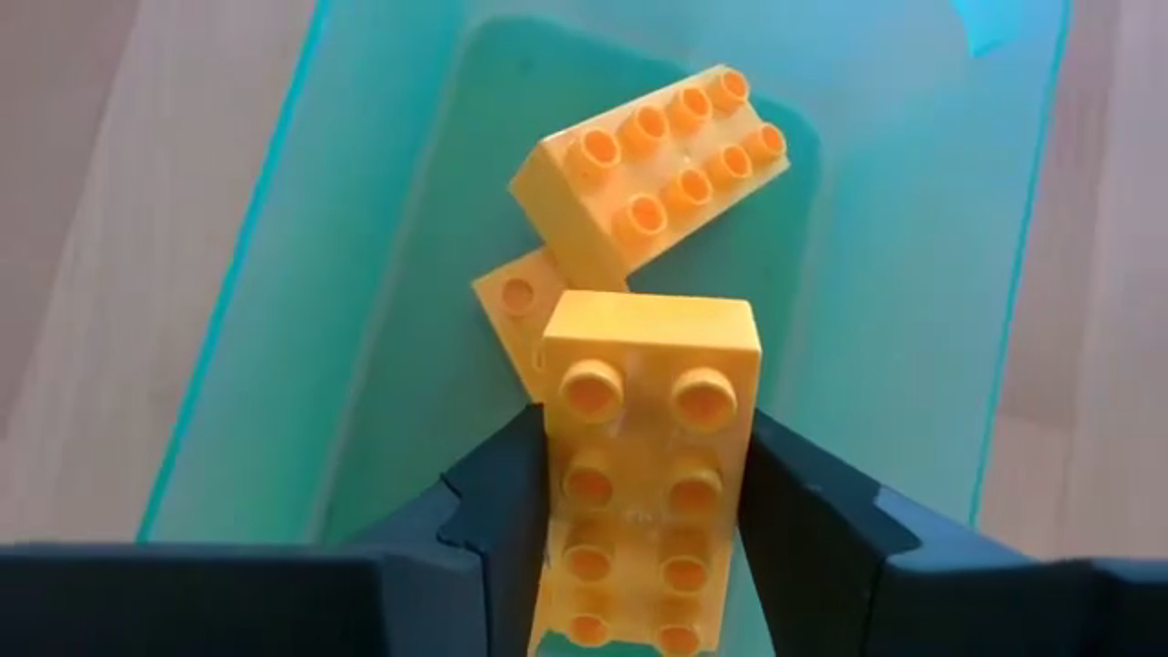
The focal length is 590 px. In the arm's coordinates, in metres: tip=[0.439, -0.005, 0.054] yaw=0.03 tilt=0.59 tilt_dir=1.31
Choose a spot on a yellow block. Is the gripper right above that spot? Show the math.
Yellow block: at (648, 466)
Where the gripper would land: (643, 437)
Error right in the picture ≈ -0.005 m
Error up in the picture ≈ -0.005 m
Picture right, in the arm's axes = (cos(yaw), sin(yaw)) = (cos(0.03), sin(0.03)) = (1.000, 0.030)
Picture up, in the arm's axes = (-sin(yaw), cos(yaw)) = (-0.030, 1.000)
Move = error right × picture right + error up × picture up = -0.005 × (1.000, 0.030) + (-0.005) × (-0.030, 1.000) = (-0.005, -0.005) m
Goal = tip + move = (0.439, -0.005) + (-0.005, -0.005) = (0.434, -0.010) m
Length of the move = √((-0.005)² + (-0.005)²) = 0.007 m
Lined up (within 0.02 m)? 0.007 < 0.02, so yes
